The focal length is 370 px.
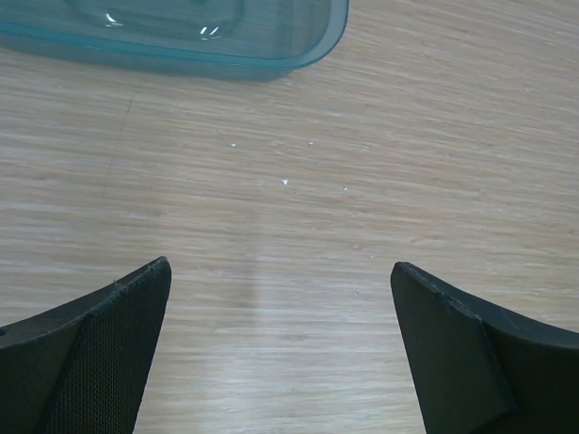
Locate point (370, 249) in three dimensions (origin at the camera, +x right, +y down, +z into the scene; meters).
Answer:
(0.085, 0.034, 0.386)

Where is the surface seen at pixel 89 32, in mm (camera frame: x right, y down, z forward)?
(-193, -179, 357)

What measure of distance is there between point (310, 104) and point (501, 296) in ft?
1.001

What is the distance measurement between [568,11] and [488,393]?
684mm

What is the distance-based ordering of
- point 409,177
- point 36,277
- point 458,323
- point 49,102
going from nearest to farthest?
point 458,323, point 36,277, point 49,102, point 409,177

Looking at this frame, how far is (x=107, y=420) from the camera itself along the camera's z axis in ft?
0.314

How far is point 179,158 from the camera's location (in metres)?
0.355

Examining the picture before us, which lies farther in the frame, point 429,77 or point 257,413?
point 429,77

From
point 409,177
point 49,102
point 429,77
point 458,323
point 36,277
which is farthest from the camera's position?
point 429,77

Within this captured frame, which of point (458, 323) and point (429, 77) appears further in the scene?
point (429, 77)

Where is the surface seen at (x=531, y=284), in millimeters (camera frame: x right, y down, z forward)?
(286, 80, 429)

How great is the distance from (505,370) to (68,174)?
1.170 ft

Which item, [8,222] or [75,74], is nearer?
[8,222]

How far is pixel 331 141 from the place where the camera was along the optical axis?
40.1 centimetres

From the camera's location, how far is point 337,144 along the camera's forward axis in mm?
401

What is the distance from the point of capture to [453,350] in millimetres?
96

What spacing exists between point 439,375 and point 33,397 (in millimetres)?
98

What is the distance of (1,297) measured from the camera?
296 mm

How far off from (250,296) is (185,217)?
9.6 cm

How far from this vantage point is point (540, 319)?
42.3 cm

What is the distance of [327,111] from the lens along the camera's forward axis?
1.334 ft

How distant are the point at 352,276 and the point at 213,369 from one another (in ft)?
0.523

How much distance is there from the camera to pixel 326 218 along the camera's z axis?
38.1 centimetres
